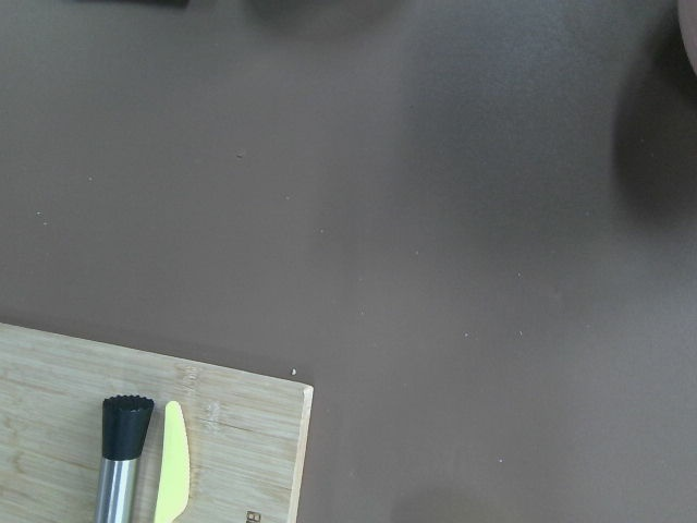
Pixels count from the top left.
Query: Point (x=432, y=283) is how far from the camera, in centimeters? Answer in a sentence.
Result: Measured from the camera, point (x=432, y=283) is 33 centimeters away.
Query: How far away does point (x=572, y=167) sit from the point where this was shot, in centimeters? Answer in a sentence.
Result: The camera is separated from point (x=572, y=167) by 31 centimeters.
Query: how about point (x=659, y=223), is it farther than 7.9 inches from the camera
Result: Yep.
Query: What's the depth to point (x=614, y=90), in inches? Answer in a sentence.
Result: Seen from the camera, point (x=614, y=90) lies at a depth of 12 inches.
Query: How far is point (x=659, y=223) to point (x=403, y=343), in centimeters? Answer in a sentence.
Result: The real-world distance between point (x=659, y=223) and point (x=403, y=343) is approximately 17 centimeters.
